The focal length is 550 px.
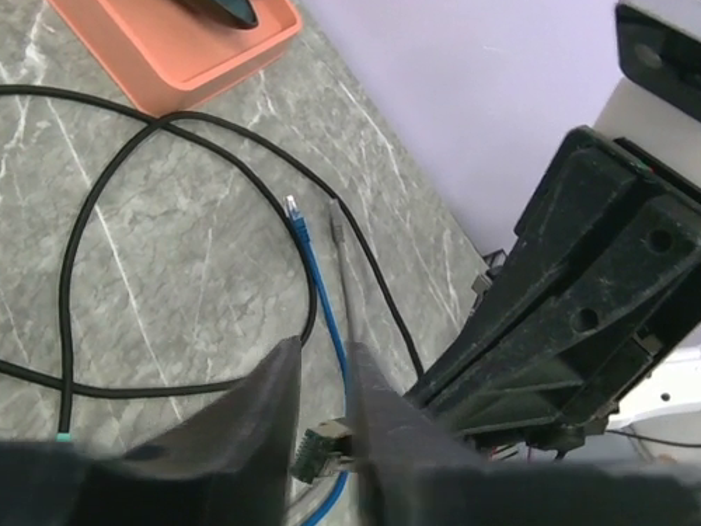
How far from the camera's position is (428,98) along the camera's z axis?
0.714m

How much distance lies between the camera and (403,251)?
61.0 centimetres

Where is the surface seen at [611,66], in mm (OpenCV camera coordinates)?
(289, -216, 615)

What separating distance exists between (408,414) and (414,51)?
66.5 cm

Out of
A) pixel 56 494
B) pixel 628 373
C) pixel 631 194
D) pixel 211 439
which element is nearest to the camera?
pixel 56 494

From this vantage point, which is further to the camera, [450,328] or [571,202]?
[450,328]

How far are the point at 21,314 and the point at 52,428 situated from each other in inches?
2.67

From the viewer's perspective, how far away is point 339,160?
593mm

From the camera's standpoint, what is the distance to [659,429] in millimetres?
856

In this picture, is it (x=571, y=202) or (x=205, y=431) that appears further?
(x=571, y=202)

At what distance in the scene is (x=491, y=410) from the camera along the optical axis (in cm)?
20.6

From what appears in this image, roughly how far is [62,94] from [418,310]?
38.2 cm

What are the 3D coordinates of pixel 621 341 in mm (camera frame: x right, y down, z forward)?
(96, 28, 193)

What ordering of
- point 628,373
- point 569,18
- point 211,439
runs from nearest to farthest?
point 211,439 < point 628,373 < point 569,18

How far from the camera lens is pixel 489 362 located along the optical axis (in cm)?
18.8

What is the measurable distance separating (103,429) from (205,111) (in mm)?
282

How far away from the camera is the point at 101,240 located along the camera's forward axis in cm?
36.4

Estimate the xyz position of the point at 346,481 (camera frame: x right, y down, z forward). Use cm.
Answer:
(-0.3, 17.5, 43.0)

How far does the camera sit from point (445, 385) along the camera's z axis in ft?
0.631

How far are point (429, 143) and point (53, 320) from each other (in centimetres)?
54.3

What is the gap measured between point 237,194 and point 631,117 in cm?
33.7

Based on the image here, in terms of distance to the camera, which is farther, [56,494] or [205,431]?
[205,431]

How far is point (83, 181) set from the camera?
1.218ft
